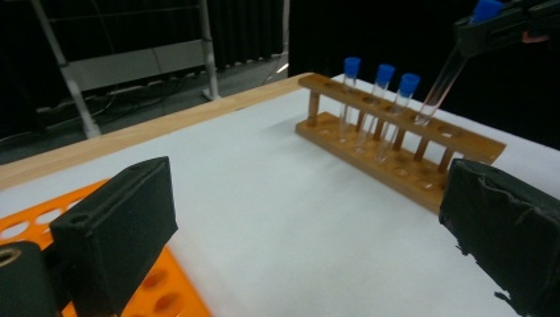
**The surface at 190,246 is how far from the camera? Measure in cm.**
26.9 centimetres

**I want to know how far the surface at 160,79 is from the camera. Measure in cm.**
209.8 centimetres

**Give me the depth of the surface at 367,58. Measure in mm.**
1137 millimetres

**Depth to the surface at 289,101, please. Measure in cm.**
52.6 centimetres

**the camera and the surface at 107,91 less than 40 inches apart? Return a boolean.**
False

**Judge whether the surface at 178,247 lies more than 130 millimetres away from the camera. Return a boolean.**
True

